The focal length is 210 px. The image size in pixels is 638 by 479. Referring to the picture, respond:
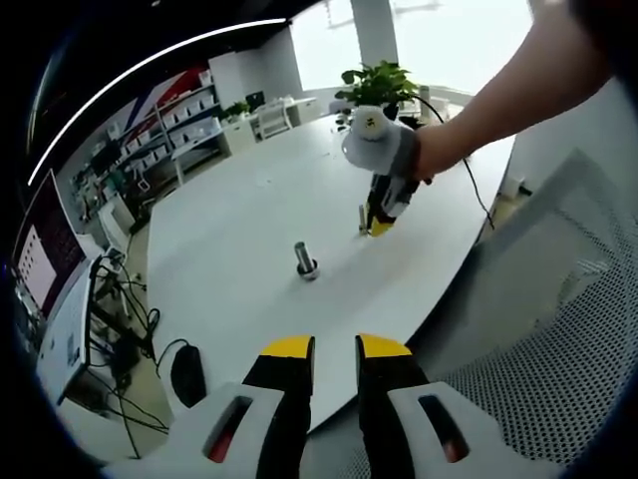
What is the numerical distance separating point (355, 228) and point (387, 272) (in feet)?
0.41

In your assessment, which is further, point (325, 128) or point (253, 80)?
point (253, 80)

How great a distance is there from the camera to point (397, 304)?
0.956ft

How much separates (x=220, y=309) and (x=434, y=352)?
1.160ft

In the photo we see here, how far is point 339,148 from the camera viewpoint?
0.78 metres

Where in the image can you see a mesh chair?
[558,329]

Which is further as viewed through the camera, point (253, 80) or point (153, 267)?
point (253, 80)

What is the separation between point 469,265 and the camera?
1.031ft

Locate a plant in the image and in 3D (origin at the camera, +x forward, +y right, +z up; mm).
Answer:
[377, 85], at (802, 225, 764)

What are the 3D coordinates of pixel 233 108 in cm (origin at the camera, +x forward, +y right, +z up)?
(270.0, -161.0, 221.3)

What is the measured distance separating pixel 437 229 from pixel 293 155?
64.6cm

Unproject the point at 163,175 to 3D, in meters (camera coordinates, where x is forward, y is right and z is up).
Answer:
(3.740, -4.068, 1.633)

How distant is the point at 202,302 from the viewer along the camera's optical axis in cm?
34.6

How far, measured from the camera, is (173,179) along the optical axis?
3.87 m

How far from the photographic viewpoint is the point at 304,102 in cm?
293.3

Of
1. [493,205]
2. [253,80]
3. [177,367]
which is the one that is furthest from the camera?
[253,80]

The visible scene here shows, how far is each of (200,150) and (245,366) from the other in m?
5.32

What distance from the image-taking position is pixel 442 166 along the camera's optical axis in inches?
8.79

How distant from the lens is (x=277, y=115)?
2646 millimetres
